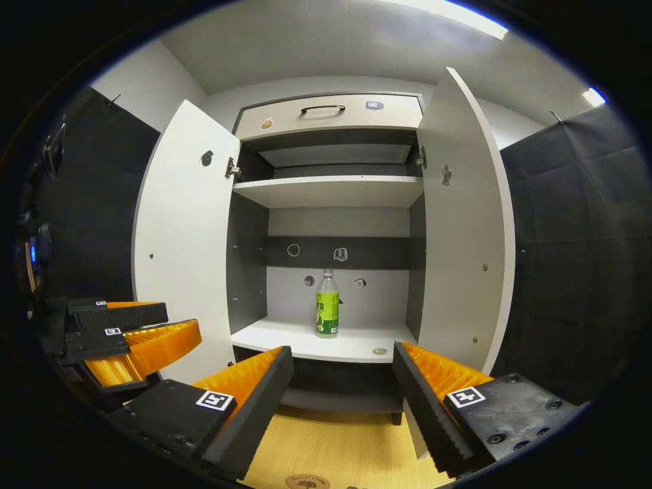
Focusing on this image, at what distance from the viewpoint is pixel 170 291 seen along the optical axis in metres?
0.311

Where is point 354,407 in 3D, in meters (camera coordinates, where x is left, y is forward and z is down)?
(-0.070, 0.438, 0.518)

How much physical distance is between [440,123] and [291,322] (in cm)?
72.7

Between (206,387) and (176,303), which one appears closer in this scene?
(206,387)

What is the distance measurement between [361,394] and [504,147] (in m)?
1.744

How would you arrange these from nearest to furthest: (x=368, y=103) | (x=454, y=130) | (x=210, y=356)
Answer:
1. (x=454, y=130)
2. (x=210, y=356)
3. (x=368, y=103)

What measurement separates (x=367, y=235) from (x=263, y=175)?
0.426 meters

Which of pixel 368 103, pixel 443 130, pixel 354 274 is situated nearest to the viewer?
pixel 443 130

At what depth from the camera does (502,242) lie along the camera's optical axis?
0.161 meters

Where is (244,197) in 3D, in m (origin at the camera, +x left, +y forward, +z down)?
(0.241, 0.597, -0.156)

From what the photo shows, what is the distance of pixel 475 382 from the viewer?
6.5cm

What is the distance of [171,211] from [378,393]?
0.754 meters

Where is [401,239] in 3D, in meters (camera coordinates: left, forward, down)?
(-0.248, 0.679, -0.020)

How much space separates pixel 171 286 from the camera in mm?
316

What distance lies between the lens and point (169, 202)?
0.311 meters

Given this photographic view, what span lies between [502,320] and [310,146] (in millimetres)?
655

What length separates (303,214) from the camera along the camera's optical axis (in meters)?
0.744

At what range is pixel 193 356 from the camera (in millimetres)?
334

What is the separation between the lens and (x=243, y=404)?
0.220 feet

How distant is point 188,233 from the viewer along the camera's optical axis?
36.9cm

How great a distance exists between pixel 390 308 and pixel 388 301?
1.00 inches

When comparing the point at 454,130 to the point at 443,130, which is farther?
the point at 443,130

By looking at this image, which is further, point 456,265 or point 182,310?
point 182,310
